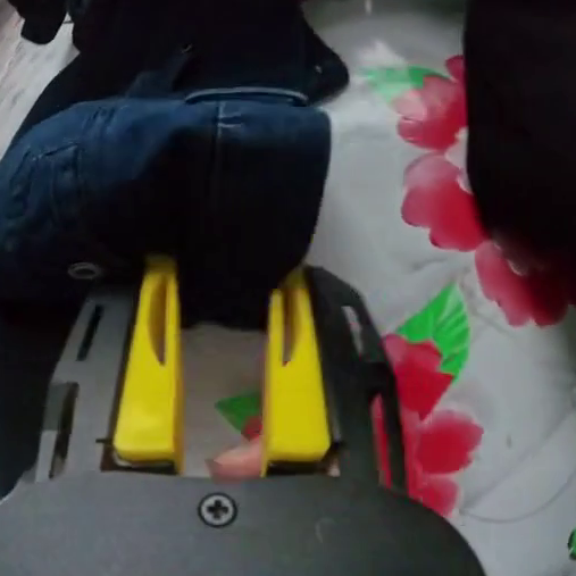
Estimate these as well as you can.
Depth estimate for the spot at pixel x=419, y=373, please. 17.9 centimetres
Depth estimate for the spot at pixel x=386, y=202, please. 19.8 centimetres
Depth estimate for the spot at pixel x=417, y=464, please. 17.2 centimetres
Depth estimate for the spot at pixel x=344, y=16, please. 22.8 centimetres
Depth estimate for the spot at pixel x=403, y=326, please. 18.5 centimetres
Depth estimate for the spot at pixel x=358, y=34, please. 22.2 centimetres
